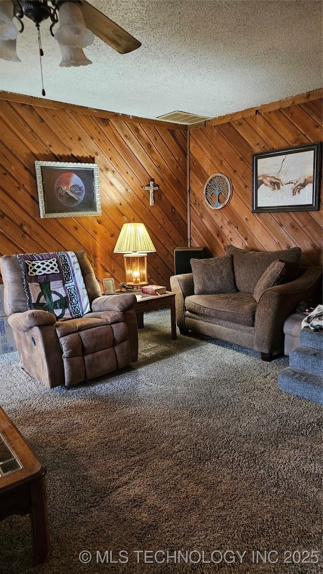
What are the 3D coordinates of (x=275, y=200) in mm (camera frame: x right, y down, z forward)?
(1300, -988, 4348)

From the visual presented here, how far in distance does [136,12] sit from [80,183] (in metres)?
2.27

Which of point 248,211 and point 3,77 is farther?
point 248,211

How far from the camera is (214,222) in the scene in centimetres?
512

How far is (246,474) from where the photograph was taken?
197 cm

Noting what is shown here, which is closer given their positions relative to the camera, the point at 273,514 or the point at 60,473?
the point at 273,514

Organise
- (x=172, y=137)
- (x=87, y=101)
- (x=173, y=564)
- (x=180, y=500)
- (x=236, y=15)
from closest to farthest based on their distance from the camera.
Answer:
(x=173, y=564)
(x=180, y=500)
(x=236, y=15)
(x=87, y=101)
(x=172, y=137)

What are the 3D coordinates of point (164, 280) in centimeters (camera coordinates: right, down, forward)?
(4, -10, 537)

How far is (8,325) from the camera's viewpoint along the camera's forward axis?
381cm

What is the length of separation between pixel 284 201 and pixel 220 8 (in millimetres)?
2397

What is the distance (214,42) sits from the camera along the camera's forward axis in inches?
104

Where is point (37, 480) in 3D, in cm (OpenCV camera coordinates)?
(-47, 73, 143)

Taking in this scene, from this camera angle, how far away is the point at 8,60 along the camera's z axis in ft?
5.99

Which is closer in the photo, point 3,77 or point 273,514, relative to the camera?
point 273,514

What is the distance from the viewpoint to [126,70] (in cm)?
308

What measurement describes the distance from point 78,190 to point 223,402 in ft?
9.34

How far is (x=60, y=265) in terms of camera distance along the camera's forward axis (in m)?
3.61

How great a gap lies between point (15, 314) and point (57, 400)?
34.2 inches

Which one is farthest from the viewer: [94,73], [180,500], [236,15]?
[94,73]

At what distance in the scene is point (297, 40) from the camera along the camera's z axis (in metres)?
2.61

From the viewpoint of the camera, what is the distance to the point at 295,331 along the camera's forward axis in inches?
128

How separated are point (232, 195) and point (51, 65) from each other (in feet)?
8.65
